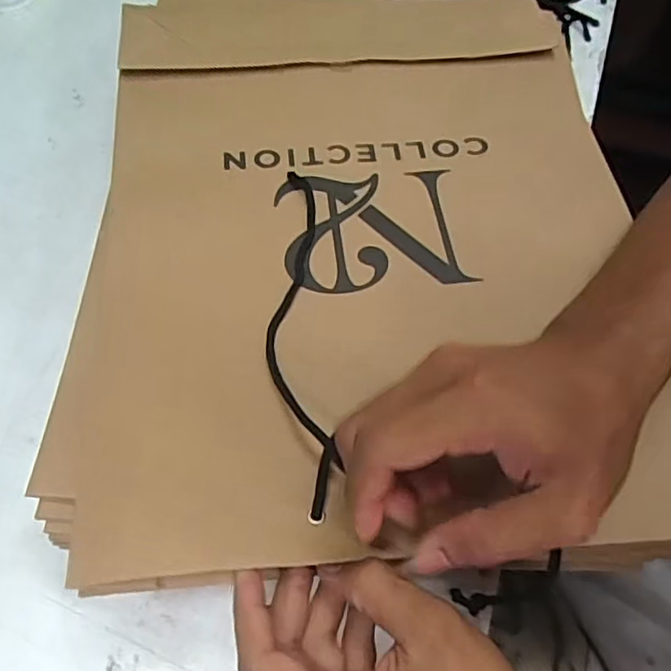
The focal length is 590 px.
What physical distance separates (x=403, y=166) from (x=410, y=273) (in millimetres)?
92

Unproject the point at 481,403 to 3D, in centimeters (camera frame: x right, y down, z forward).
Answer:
(5.1, 2.4, 21.3)

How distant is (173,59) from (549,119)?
27.6 centimetres

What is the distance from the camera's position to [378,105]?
0.43 metres

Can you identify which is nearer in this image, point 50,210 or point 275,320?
point 275,320

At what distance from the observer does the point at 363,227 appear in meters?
0.38

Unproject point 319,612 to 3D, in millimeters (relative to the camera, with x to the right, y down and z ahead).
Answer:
(-8, 126, 266)

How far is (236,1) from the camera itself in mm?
475

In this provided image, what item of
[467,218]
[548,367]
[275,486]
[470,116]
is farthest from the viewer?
[470,116]

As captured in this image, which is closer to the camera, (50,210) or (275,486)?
(275,486)

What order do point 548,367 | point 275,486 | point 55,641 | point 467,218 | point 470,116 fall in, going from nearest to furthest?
point 548,367 → point 275,486 → point 55,641 → point 467,218 → point 470,116

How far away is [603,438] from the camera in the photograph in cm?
22.4

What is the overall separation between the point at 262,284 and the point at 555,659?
1.045 feet

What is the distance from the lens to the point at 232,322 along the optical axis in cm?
33.6

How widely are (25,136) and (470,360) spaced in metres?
0.48

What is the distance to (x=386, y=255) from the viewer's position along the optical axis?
1.219ft

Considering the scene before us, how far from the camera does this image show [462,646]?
229mm

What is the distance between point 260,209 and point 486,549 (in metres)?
0.26

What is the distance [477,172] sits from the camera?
413 mm

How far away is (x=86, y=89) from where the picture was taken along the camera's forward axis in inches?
21.26

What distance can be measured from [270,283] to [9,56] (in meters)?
0.43

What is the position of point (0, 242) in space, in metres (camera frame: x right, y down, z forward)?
(-0.264, -0.073, 0.452)

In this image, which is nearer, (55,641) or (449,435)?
(449,435)
